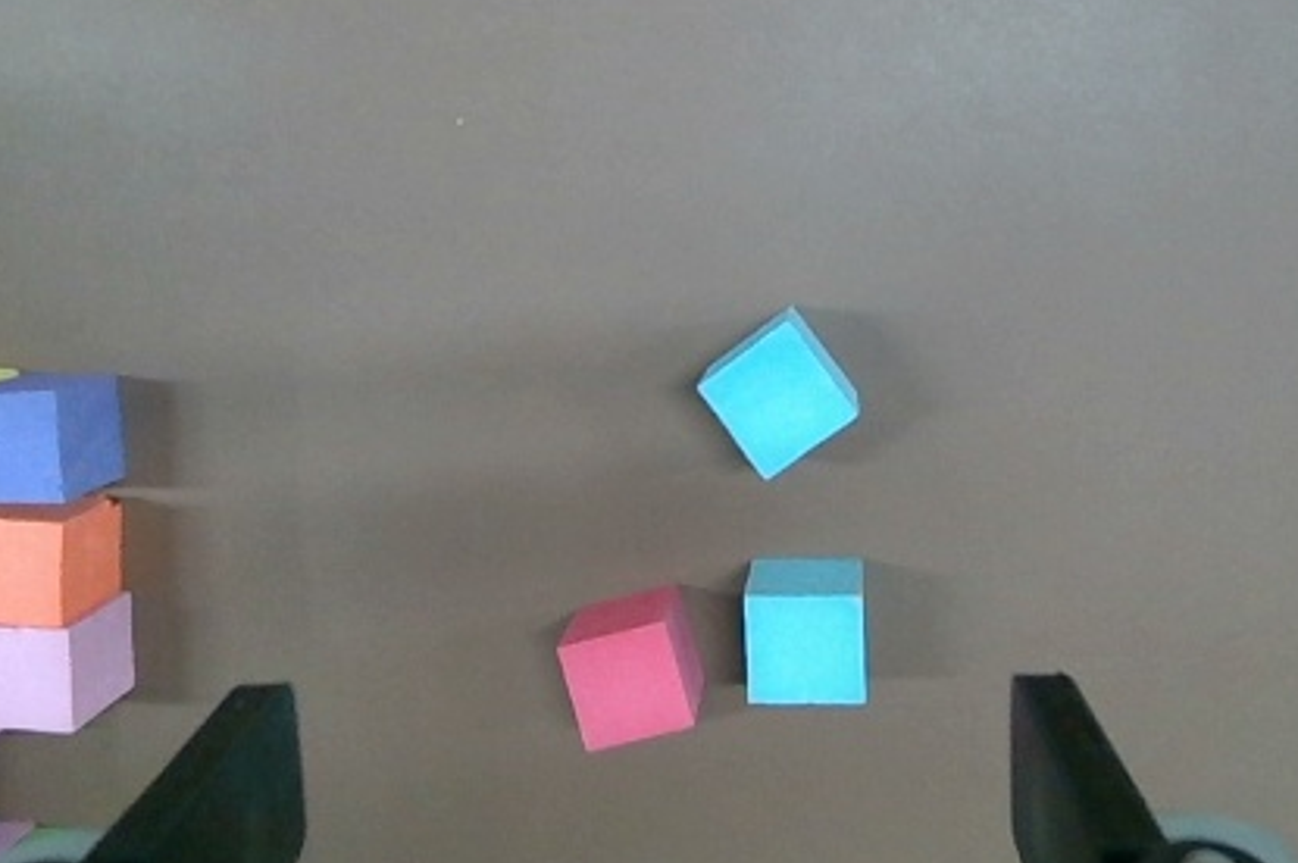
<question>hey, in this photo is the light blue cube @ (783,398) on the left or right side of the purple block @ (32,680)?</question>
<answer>right</answer>
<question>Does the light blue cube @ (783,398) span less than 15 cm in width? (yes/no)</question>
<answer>yes</answer>
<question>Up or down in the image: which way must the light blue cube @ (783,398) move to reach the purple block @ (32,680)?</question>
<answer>down</answer>
